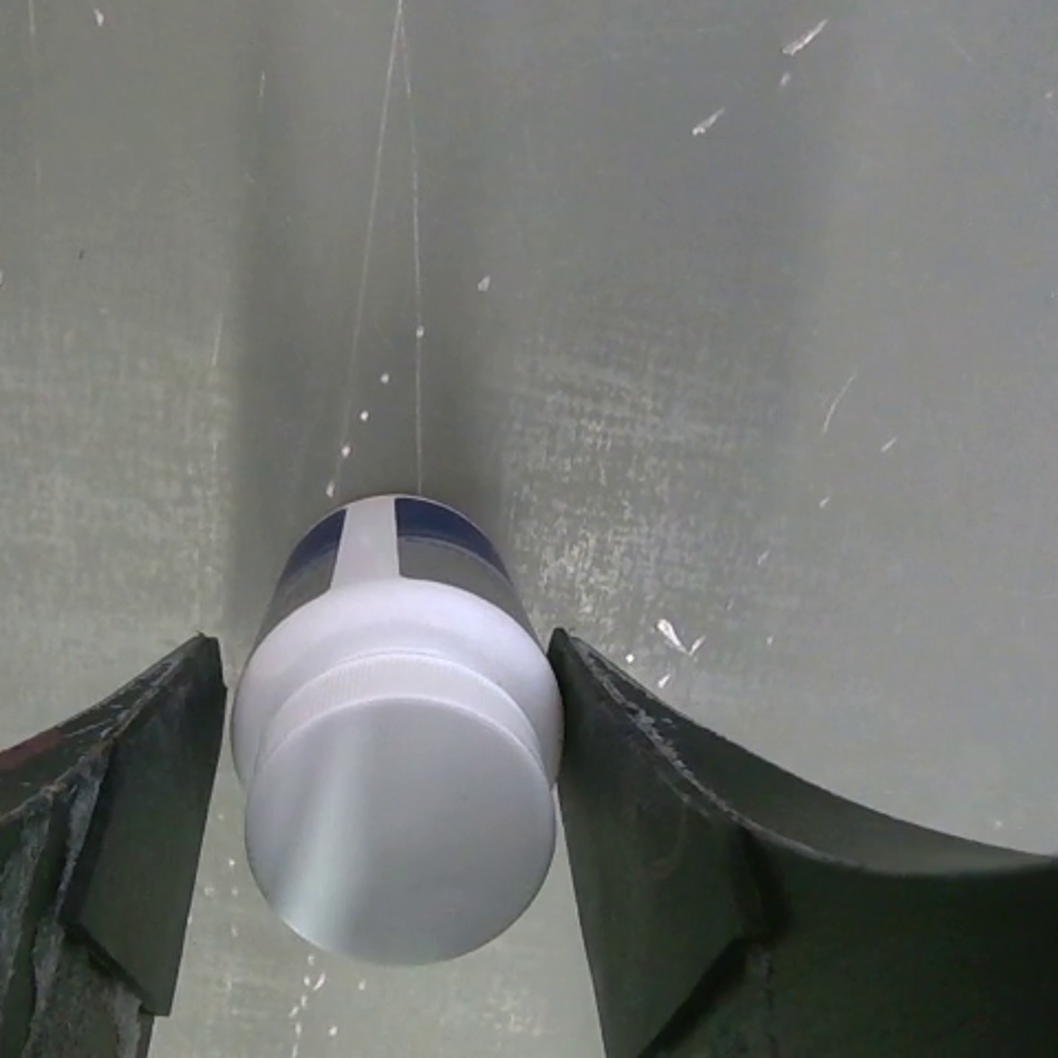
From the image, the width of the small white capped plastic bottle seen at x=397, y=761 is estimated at 0.047 m.
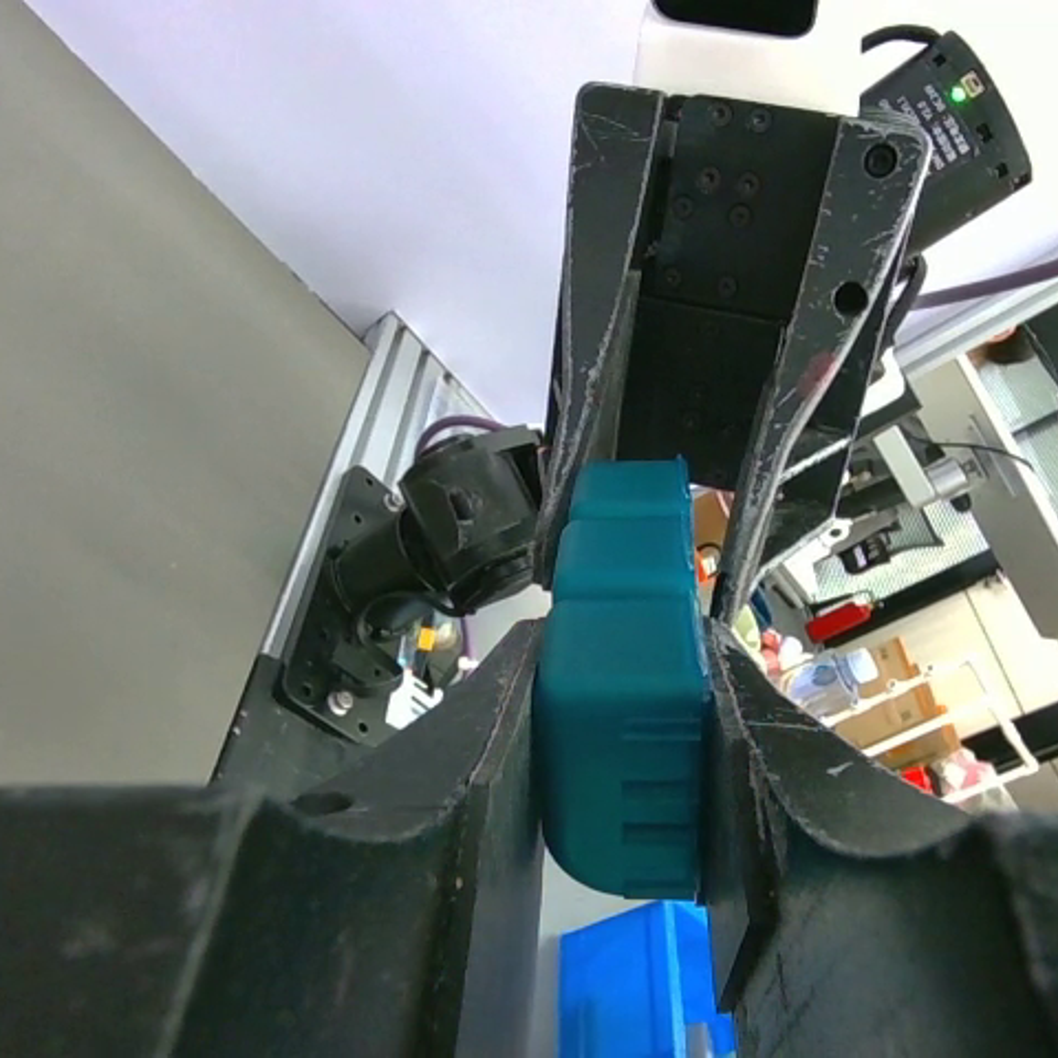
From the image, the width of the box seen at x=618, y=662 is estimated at 0.022 m.
